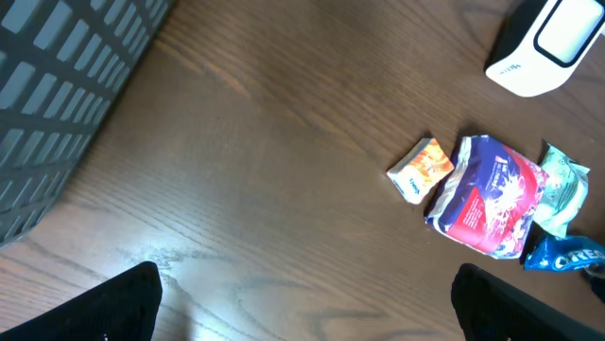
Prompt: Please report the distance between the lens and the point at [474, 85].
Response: About 0.435 meters.

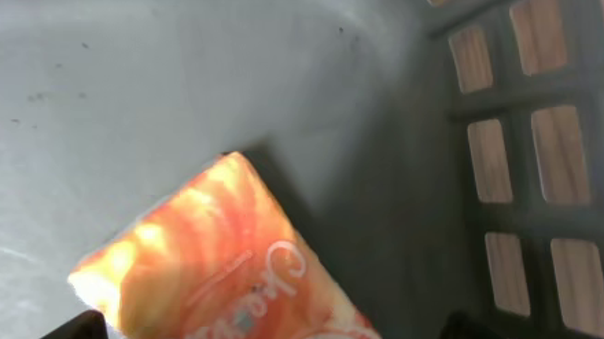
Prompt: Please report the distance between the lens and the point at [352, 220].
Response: About 0.147 meters.

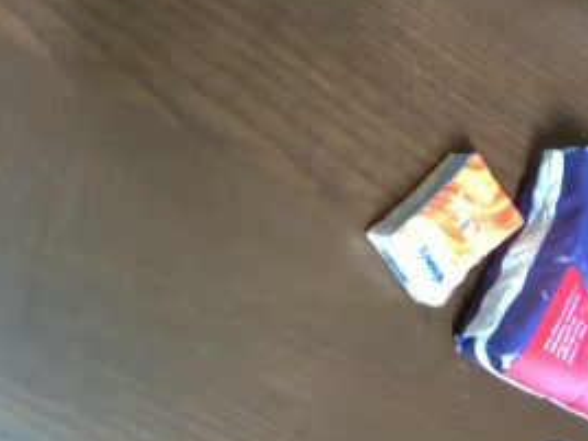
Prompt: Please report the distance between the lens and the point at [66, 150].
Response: About 0.355 meters.

